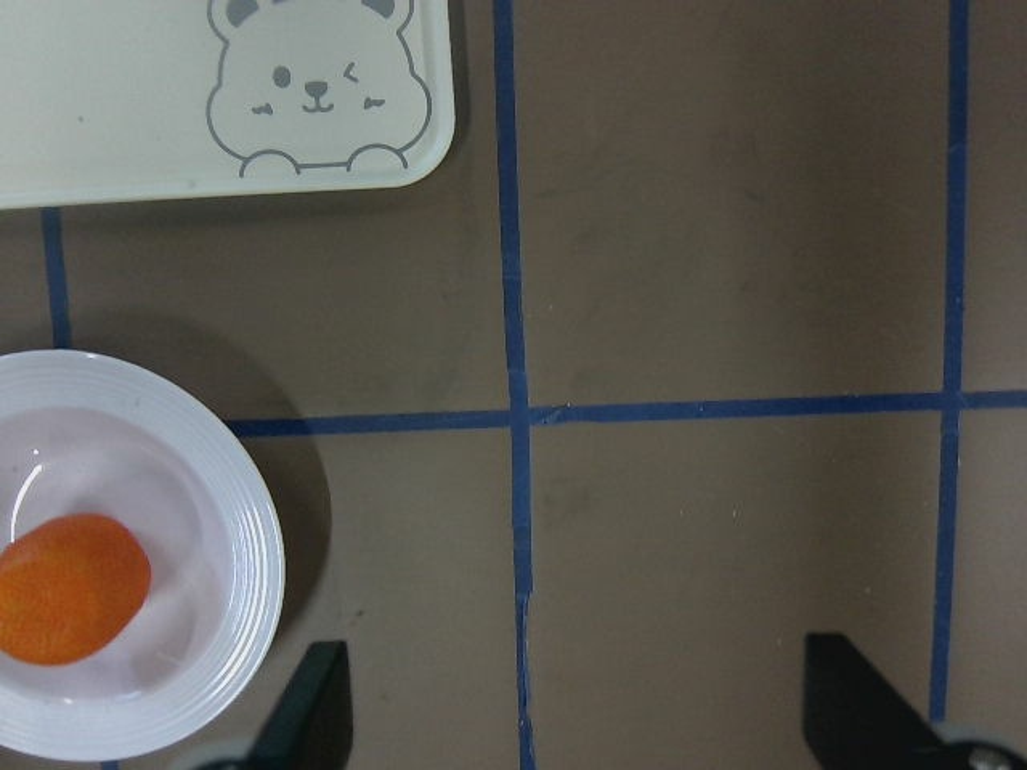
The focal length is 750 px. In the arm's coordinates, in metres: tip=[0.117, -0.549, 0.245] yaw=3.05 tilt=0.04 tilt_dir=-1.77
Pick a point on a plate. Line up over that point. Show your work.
Plate: at (101, 437)
Spot straight below the gripper: (538, 456)
Offset right in the picture: about -0.231 m
Offset up in the picture: about 0.020 m
Picture right, in the arm's axes = (cos(yaw), sin(yaw)) = (cos(3.05), sin(3.05)) = (-0.996, 0.091)
Picture up, in the arm's axes = (-sin(yaw), cos(yaw)) = (-0.091, -0.996)
Move = offset right * picture right + offset up * picture up = -0.231 * (-0.996, 0.091) + 0.020 * (-0.091, -0.996) = (0.228, -0.041) m
Target = tip + move = (0.117, -0.549) + (0.228, -0.041) = (0.345, -0.590) m
Length of the move = sqrt(0.228^2 + (-0.041)^2) = 0.232 m
Lined up before moving (within 0.02 m)? 0.232 >= 0.02, so no
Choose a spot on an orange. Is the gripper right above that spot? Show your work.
Orange: at (76, 573)
Spot straight below the gripper: (538, 456)
Offset right in the picture: about -0.223 m
Offset up in the picture: about -0.041 m
Picture right, in the arm's axes = (cos(yaw), sin(yaw)) = (cos(3.05), sin(3.05)) = (-0.996, 0.091)
Picture up, in the arm's axes = (-sin(yaw), cos(yaw)) = (-0.091, -0.996)
Move = offset right * picture right + offset up * picture up = -0.223 * (-0.996, 0.091) + (-0.041) * (-0.091, -0.996) = (0.226, 0.021) m
Target = tip + move = (0.117, -0.549) + (0.226, 0.021) = (0.343, -0.528) m
Length of the move = sqrt(0.226^2 + 0.021^2) = 0.227 m
Lined up (within 0.02 m)? 0.227 >= 0.02, so no
